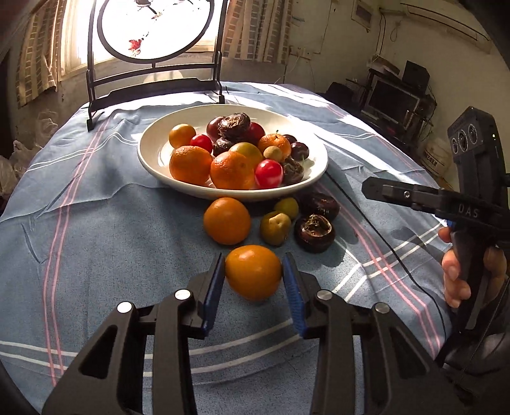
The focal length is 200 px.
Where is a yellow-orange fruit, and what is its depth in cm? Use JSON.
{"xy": [253, 271], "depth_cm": 11.0}
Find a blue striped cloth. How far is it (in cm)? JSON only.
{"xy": [96, 239], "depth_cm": 14.1}
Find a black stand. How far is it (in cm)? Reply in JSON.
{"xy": [153, 83], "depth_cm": 37.9}
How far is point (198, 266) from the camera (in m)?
0.145
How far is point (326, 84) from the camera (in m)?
1.257
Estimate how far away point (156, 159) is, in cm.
21.5
